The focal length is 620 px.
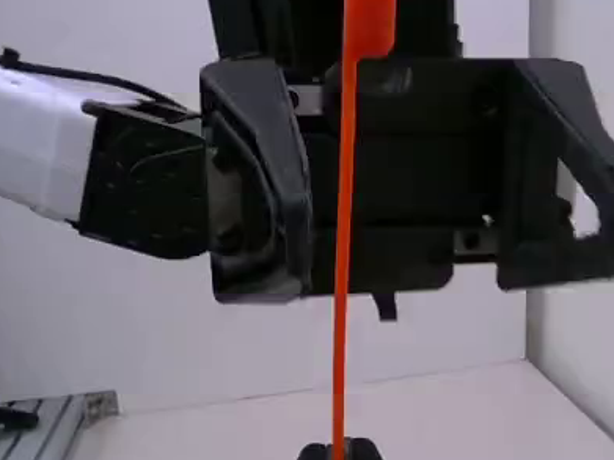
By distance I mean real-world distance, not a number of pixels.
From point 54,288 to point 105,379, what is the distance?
147 mm

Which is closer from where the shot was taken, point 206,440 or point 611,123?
point 611,123

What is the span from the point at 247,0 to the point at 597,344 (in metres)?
0.71

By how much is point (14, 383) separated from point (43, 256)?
190 millimetres

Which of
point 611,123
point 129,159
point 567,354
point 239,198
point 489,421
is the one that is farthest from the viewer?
point 567,354

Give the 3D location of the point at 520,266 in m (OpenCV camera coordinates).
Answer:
(0.061, 0.010, 0.173)

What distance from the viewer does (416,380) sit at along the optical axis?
0.91 metres

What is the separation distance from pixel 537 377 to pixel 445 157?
2.632 ft

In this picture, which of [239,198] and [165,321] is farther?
[165,321]

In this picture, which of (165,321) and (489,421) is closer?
(489,421)

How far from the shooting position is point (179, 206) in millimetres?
254

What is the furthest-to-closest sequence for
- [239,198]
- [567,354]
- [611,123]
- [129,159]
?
[567,354], [611,123], [129,159], [239,198]

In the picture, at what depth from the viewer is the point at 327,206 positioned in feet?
0.62

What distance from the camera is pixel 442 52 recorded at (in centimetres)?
20.0

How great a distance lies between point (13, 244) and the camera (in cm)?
81.9

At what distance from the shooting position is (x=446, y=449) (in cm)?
72.9

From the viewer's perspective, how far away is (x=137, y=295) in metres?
0.85

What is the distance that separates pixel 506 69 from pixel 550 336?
0.82m

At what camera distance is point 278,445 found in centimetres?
77.2

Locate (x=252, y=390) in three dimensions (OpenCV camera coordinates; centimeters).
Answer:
(-7.9, 23.4, 89.5)

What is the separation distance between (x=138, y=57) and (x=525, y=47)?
515 millimetres

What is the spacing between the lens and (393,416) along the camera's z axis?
81.2cm

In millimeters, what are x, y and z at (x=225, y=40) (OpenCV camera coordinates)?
(-33, -78, 257)
